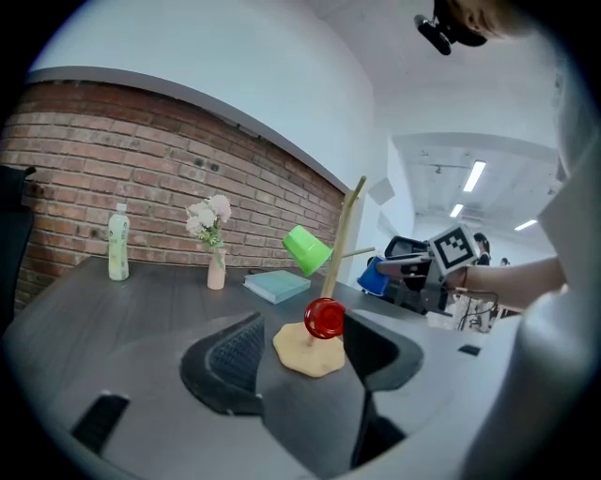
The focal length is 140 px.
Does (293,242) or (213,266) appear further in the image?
(213,266)

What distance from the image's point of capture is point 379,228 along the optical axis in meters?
2.15

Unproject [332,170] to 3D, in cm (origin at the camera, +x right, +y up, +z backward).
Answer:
(20.3, 45.9, -86.6)

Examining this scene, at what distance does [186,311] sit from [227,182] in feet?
1.81

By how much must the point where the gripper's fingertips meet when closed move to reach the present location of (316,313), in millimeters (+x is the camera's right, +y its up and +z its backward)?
(12, -47, -68)

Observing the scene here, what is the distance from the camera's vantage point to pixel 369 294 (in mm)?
712

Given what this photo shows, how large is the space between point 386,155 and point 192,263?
5.145ft

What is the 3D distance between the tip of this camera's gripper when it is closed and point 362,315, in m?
0.04

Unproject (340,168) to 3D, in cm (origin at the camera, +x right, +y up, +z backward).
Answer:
(27.0, 50.3, -91.6)

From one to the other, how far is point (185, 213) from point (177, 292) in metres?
0.34

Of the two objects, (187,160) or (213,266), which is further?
(187,160)

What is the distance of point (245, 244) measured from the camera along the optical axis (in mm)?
703

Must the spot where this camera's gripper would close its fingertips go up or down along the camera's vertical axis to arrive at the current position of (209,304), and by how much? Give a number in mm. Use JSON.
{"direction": "down", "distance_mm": 125}

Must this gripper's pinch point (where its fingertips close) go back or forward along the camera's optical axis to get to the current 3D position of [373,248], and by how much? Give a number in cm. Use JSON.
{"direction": "forward", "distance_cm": 15.1}

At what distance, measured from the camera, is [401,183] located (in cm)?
230.9

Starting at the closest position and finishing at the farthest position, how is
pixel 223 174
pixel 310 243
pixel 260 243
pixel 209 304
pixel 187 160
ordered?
pixel 310 243 < pixel 209 304 < pixel 187 160 < pixel 223 174 < pixel 260 243

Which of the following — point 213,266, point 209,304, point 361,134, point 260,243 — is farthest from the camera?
point 361,134

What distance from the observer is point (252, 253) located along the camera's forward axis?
738mm

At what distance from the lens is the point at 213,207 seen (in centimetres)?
34.0

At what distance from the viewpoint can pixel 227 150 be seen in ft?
1.80

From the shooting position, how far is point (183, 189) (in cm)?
46.5

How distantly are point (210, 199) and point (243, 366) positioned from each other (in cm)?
41.3

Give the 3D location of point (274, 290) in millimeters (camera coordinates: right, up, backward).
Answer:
(-94, -174, -467)

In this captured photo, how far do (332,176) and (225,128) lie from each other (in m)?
0.70

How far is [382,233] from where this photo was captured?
2327 mm

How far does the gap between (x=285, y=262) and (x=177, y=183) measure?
72.4 cm

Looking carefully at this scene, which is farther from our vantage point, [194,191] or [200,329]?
[194,191]
